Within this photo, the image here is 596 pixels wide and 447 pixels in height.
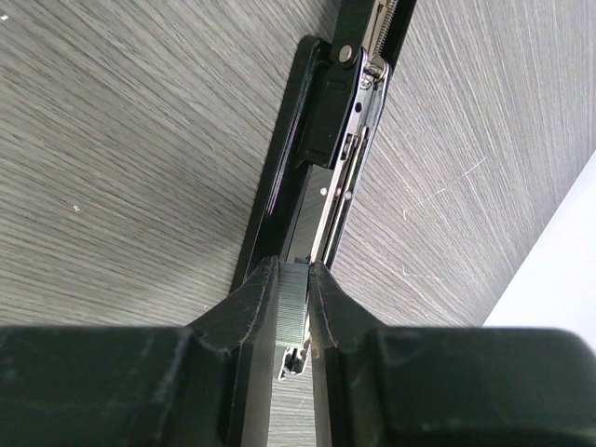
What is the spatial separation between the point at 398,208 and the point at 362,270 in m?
0.045

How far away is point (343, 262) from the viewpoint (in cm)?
21.5

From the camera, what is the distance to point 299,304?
0.141 m

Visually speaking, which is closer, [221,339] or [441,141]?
[221,339]

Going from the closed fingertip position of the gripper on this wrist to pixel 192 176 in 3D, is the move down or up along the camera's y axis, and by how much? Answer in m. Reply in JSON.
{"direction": "up", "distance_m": 0.036}

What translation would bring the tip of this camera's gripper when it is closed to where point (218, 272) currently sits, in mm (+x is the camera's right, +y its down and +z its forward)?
(-33, 4, 12)

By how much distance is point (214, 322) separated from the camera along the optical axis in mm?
81

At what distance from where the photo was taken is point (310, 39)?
14.1 cm

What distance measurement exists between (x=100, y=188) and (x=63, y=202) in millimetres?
11

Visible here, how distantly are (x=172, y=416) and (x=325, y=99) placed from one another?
12.1 centimetres

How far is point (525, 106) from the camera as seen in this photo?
0.285m

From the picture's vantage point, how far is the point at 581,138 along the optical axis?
400 mm

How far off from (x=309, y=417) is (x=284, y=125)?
0.701ft

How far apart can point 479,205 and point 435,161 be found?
93 millimetres

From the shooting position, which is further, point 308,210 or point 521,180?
point 521,180

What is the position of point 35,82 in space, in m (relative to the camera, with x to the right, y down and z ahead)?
(-0.072, -0.039, 0.099)

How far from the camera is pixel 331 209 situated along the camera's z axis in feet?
0.474

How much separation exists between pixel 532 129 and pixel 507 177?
0.044m

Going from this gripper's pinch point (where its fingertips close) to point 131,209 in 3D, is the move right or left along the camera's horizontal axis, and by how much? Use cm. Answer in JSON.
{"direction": "left", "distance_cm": 5.6}

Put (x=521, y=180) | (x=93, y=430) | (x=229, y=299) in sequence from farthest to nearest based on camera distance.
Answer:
1. (x=521, y=180)
2. (x=229, y=299)
3. (x=93, y=430)

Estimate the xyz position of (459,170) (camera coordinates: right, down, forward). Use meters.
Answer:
(0.114, -0.037, 0.259)

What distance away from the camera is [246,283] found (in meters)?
0.113

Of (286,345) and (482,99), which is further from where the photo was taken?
(482,99)

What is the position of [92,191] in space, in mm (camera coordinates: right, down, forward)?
(-67, -10, 118)

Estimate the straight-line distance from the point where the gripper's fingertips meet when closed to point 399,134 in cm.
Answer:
10.3

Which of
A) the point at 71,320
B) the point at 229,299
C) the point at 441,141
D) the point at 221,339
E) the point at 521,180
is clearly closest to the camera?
the point at 221,339

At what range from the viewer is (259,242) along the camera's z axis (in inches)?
6.13
